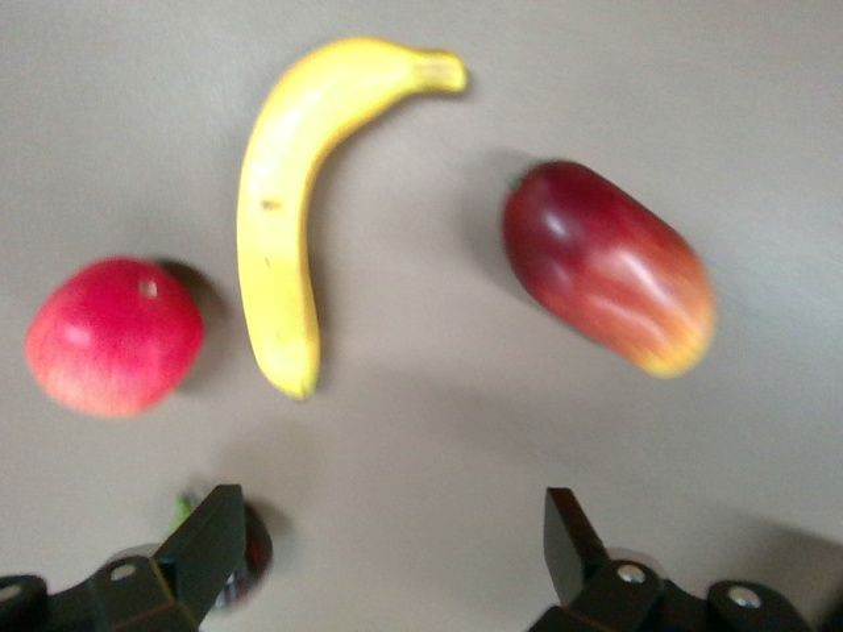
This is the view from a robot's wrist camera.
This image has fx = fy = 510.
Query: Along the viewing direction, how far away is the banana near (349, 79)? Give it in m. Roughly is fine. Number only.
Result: 0.23
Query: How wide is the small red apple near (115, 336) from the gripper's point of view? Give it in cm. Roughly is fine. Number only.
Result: 8
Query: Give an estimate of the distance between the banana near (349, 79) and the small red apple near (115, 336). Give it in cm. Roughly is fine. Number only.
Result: 16
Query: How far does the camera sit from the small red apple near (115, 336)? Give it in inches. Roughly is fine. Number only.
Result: 9
